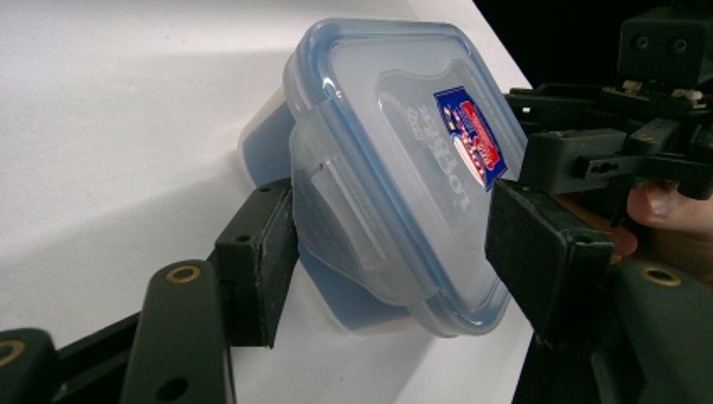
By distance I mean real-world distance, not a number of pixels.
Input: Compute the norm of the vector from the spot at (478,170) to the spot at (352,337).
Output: 71mm.
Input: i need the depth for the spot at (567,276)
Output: 62mm.
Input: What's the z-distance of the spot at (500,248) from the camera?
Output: 83mm.
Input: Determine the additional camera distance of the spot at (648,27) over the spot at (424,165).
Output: 86mm.
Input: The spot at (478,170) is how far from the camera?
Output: 113mm.
